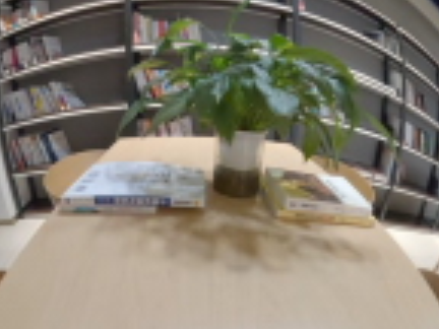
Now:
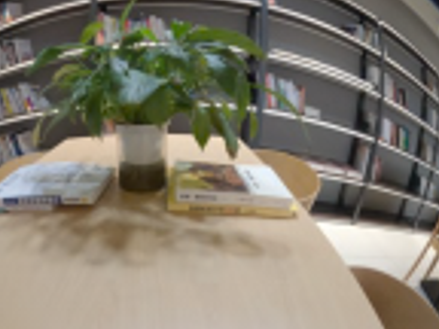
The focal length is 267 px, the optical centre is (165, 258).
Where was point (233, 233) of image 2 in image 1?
[336, 240]
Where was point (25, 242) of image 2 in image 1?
[142, 246]
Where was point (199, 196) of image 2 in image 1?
[304, 205]
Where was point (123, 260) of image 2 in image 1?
[262, 266]
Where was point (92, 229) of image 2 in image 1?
[215, 235]
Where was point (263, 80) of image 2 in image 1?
hidden
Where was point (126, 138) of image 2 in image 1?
[231, 143]
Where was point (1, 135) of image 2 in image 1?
[30, 135]
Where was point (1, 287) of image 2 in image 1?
[137, 298]
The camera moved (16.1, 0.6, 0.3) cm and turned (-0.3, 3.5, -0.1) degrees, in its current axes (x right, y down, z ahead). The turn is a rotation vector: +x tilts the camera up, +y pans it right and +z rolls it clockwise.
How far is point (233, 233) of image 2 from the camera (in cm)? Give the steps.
Same point in image 1: (336, 240)
Lens distortion: too large to triangulate
Estimated depth ≈ 39.3 cm
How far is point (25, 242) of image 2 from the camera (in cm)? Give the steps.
Same point in image 1: (142, 246)
Lens distortion: too large to triangulate
Estimated depth ≈ 37.5 cm
